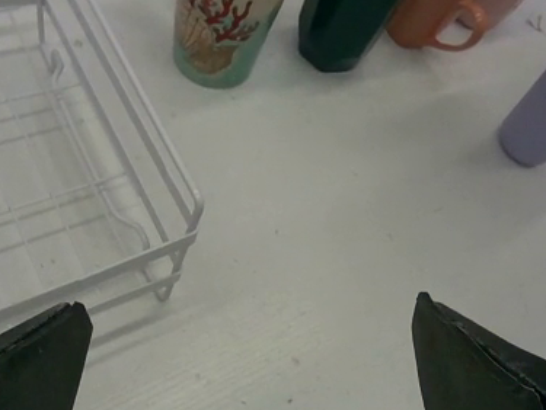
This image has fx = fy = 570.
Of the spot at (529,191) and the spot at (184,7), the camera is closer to the spot at (184,7).
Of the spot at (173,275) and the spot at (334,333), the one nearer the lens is the spot at (173,275).
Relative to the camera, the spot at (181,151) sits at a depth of 47.2 centimetres.
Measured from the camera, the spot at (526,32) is 70.0 centimetres away.
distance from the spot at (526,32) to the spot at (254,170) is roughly 43.0 centimetres
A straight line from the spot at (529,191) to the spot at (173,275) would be 37.7 centimetres long.
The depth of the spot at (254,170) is 48.1 centimetres.
